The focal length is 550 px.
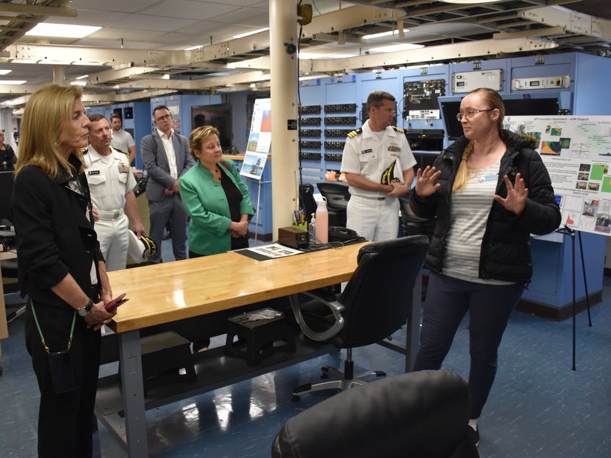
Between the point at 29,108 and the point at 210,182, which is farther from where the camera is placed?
the point at 210,182

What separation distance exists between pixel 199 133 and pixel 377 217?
1.49 meters

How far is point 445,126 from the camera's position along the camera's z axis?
17.8 feet

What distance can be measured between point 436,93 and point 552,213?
3.83 m

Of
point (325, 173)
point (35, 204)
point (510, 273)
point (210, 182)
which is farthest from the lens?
point (325, 173)

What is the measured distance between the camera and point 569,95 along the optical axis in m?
4.66

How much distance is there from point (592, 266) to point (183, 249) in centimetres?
394

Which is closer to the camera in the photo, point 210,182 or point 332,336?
point 332,336

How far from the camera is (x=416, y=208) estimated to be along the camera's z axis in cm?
280

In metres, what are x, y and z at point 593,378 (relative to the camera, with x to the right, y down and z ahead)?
(1.92, 0.99, 3.65)

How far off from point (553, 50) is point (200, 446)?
5474mm

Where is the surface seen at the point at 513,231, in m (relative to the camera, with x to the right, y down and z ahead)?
(0.96, 0.01, 2.54)

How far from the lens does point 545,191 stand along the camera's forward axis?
2531 millimetres

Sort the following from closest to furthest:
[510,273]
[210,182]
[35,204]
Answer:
[35,204] < [510,273] < [210,182]

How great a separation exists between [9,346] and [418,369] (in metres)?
3.20

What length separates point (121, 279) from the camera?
282 cm

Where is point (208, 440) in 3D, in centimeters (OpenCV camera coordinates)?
(-52, 113, 293)

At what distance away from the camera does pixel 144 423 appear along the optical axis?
7.64ft

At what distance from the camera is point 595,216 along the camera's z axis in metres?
4.00

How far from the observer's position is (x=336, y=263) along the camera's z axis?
3.12 m

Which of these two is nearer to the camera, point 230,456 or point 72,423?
point 72,423

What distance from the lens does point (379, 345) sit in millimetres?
4167

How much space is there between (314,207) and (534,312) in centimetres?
244
